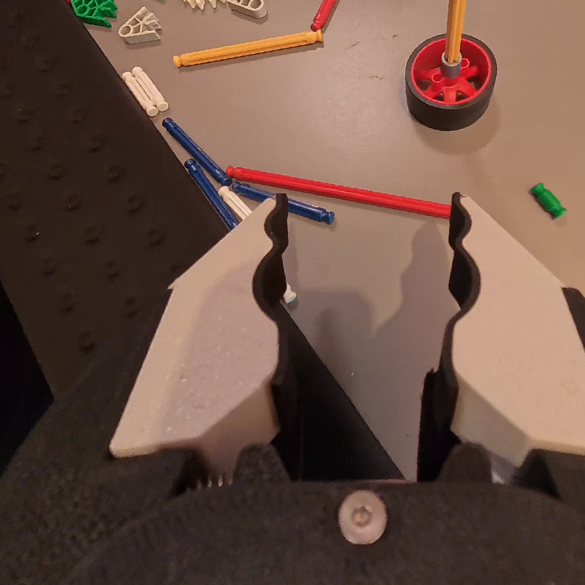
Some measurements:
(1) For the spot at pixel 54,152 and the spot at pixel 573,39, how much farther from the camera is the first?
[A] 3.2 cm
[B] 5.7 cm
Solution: [B]
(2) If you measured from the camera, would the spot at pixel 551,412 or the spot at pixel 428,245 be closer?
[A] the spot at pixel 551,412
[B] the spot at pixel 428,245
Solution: [A]
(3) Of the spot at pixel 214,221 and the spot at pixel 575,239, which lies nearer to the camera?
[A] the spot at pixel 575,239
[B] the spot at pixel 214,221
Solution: [A]
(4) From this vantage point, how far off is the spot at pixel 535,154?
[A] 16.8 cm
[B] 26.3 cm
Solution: [A]
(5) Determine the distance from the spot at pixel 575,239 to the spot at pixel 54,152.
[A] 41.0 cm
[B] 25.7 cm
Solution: [B]
